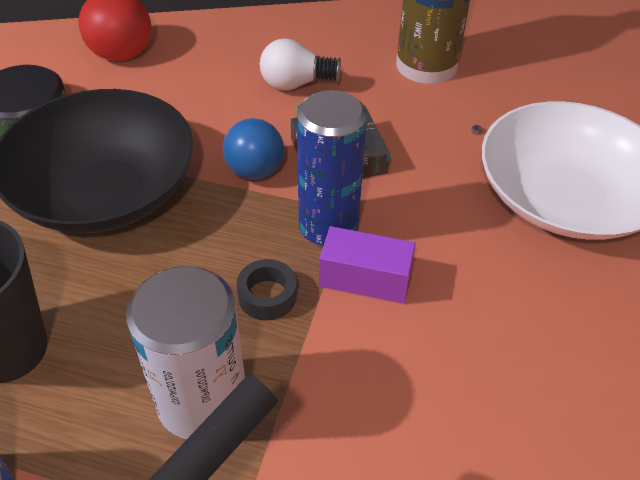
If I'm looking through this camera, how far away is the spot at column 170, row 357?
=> The depth is 42 cm.
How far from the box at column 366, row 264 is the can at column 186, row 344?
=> Close to 19 cm.
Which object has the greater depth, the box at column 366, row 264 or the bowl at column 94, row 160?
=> Probably the bowl.
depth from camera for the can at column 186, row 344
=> That's 42 cm.
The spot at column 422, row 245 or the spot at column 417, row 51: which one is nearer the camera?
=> The closer one is the spot at column 422, row 245.
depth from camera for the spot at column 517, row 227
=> The spot at column 517, row 227 sits about 65 cm away.
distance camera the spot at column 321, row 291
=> The depth is 60 cm.
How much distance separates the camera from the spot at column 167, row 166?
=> About 68 cm from the camera.
